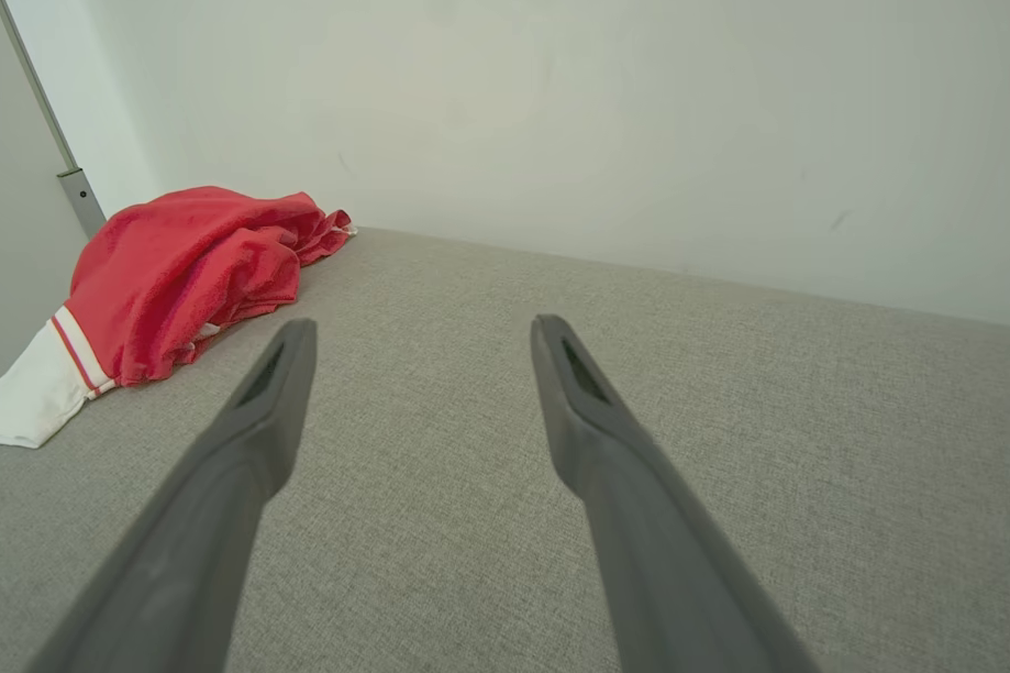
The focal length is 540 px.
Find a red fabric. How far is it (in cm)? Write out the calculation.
Position in the image: (190, 262)
Opposite edges: (83, 330), (307, 195)
Apparent size = √((307 − 83)² + (330 − 195)²) = 262 px
Actual size ≈ 21.0 cm
Depth = focal length × actual size / apparent size = 540 × 21.0 / 262 = 43.3 cm
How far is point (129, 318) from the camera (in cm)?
36.2
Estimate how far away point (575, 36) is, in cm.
50.5
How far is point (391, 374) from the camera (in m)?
0.32
